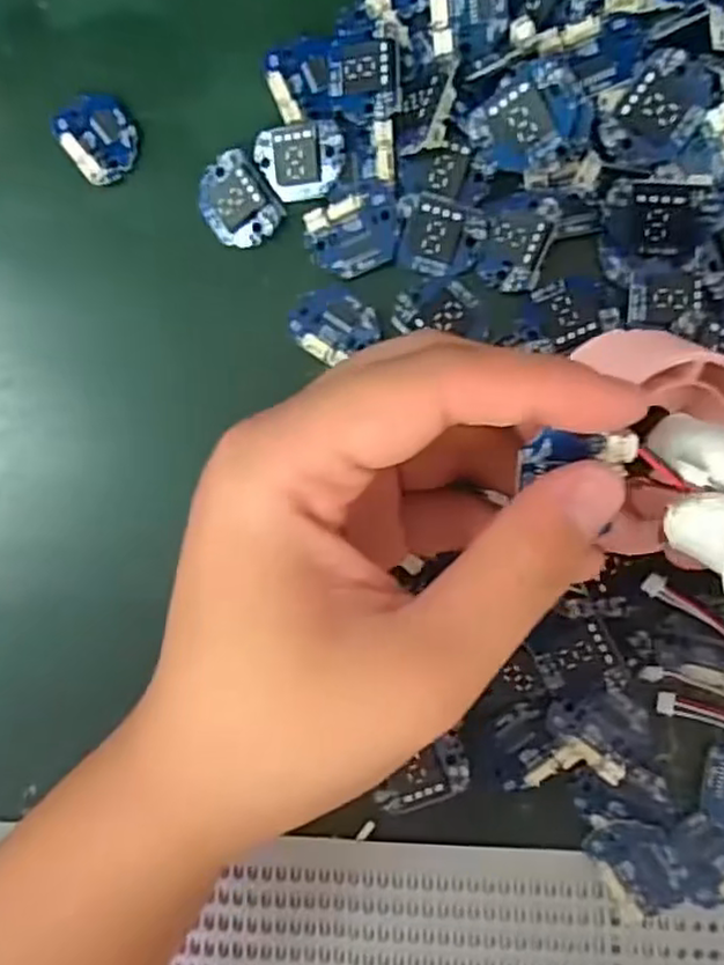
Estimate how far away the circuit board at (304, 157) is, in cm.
23.1
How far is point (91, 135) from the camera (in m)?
0.238
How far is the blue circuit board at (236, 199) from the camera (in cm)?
23.7
